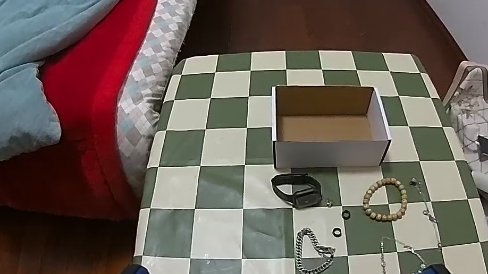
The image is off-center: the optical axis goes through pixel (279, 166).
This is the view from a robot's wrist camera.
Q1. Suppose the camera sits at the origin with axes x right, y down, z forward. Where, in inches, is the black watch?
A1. (1.3, 1.4, 18.5)

